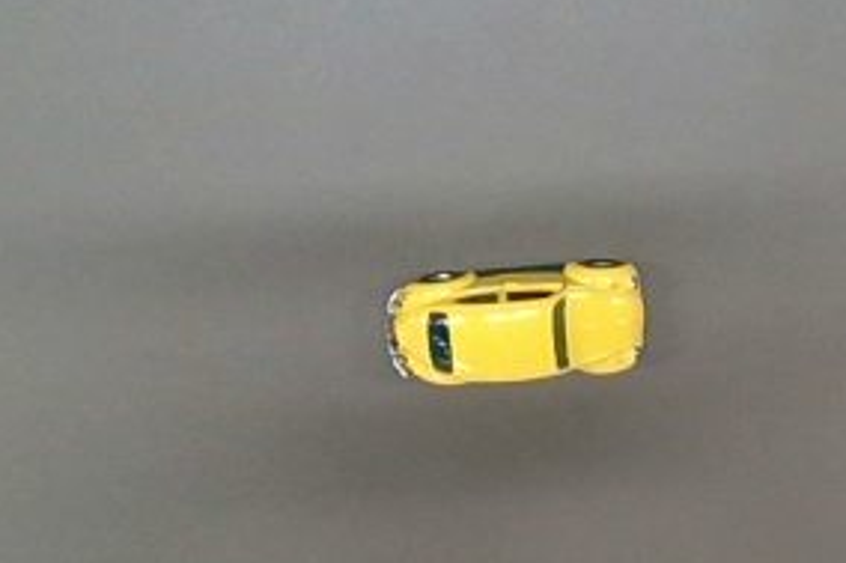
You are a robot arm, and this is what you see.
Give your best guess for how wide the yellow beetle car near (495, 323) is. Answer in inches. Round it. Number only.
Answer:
2
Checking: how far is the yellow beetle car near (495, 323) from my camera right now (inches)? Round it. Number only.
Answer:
18
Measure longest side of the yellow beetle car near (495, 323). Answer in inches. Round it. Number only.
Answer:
4
